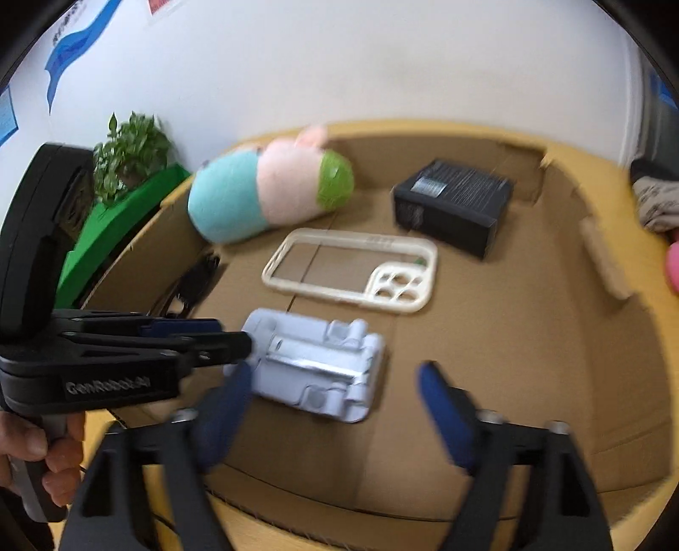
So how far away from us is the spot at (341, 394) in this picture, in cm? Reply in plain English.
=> The distance between the lens and the spot at (341, 394) is 14.4 cm.
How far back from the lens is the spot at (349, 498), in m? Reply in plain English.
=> Seen from the camera, the spot at (349, 498) lies at a depth of 0.116 m.
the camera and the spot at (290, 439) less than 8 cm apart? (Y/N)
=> N.
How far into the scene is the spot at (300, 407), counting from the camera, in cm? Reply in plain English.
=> The spot at (300, 407) has a depth from the camera of 15.1 cm.
